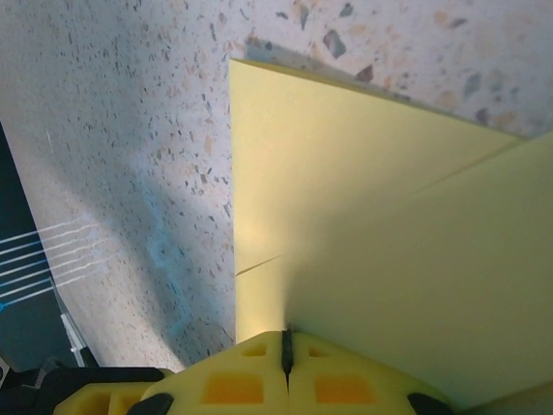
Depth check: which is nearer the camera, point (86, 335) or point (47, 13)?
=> Point (47, 13)
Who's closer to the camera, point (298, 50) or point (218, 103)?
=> Point (298, 50)
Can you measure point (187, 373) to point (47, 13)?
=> 19.1 centimeters
